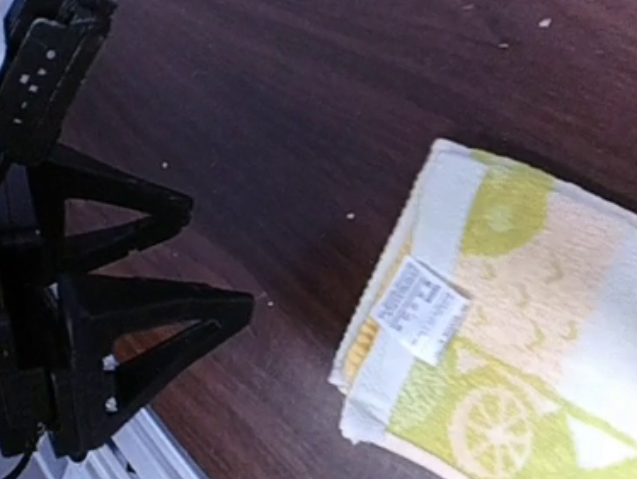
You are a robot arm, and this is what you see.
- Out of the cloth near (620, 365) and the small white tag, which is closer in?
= cloth
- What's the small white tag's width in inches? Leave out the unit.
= 1.3
